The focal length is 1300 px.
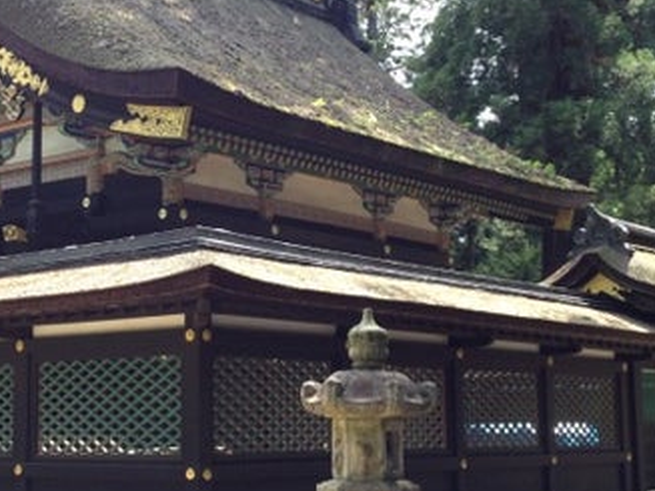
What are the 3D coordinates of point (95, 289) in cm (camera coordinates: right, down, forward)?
(-188, 36, 1041)

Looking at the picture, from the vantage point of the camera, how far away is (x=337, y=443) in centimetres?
897

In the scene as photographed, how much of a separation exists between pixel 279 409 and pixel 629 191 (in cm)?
2008

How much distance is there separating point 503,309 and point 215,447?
3.81 meters

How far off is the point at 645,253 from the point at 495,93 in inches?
524

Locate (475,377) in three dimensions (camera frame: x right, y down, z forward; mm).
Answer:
(1581, 1418, 14132)

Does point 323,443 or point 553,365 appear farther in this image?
point 553,365

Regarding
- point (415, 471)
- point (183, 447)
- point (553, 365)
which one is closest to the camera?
point (183, 447)

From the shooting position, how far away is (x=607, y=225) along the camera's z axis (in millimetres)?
17739

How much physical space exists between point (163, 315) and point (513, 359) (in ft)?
16.6

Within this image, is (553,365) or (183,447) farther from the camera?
(553,365)

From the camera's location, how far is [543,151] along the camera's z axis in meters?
30.2

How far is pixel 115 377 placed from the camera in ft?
37.7

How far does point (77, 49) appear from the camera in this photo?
14.4 metres

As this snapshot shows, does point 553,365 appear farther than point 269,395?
Yes

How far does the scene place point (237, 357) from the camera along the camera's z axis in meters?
11.3

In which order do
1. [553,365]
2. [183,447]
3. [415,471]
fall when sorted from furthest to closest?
[553,365], [415,471], [183,447]

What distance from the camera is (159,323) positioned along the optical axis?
11.2 metres

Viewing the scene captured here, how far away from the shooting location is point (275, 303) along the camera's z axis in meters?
10.7

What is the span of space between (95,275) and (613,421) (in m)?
8.07

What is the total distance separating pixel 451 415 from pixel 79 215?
549 cm

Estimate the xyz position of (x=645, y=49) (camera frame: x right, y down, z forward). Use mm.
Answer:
(7580, -4694, 31847)

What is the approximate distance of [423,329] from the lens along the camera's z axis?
1265 centimetres
